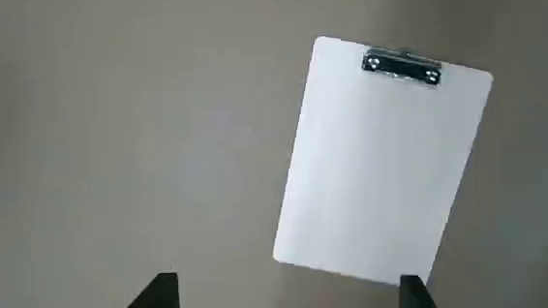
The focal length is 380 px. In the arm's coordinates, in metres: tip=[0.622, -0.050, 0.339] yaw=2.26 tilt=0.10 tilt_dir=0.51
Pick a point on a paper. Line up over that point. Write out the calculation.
Paper: pixel (382, 171)
Where the gripper would land: (314, 139)
Gap right in the image ≈ 0.091 m
Gap up in the image ≈ -0.042 m
Image right, in the arm's axes = (cos(yaw), sin(yaw)) = (cos(2.26), sin(2.26)) = (-0.636, 0.772)
Image up, in the arm's axes = (-sin(yaw), cos(yaw)) = (-0.772, -0.636)
Move = gap right * image right + gap up * image up = 0.091 * (-0.636, 0.772) + (-0.042) * (-0.772, -0.636) = (-0.025, 0.097) m
Goal = tip + move = (0.622, -0.050) + (-0.025, 0.097) = (0.597, 0.047) m
Length of the move = sqrt((-0.025)^2 + 0.097^2) = 0.100 m
Already lined up (within 0.02 m)? 0.100 >= 0.02, so no
